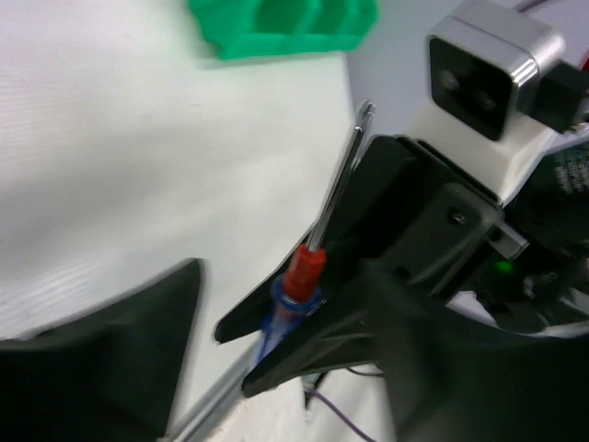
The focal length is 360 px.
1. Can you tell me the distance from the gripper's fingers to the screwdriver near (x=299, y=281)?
1.0 cm
